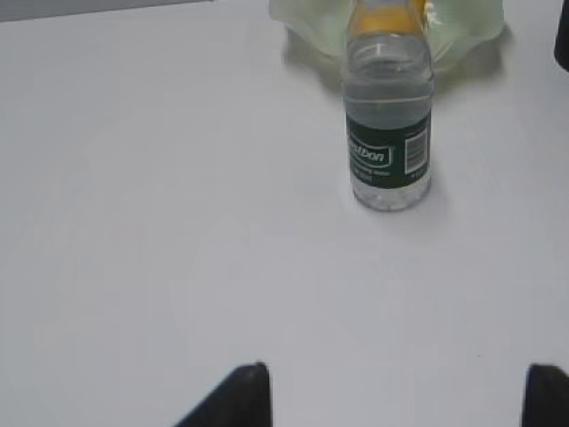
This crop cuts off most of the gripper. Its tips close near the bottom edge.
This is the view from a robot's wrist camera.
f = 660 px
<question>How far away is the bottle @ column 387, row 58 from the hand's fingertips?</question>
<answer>Approximately 30.6 cm</answer>
